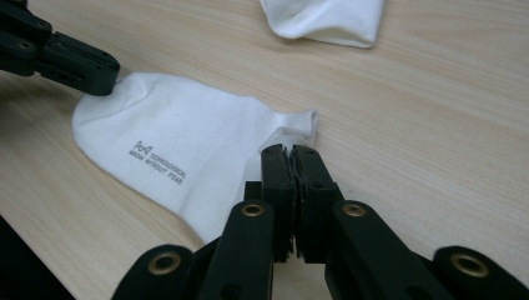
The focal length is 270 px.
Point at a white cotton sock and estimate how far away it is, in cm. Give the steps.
Position in the image: (341, 21)
Edge pixels: (268, 23), (379, 23)
Apparent span = 379 - 268 = 111 px
Actual span: about 7.5 cm
Depth = focal length * actual span / apparent span = 270 * 7.5 / 111 = 18.2 cm
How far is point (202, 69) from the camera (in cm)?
19.6
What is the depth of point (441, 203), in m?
0.128
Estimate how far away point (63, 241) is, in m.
0.144
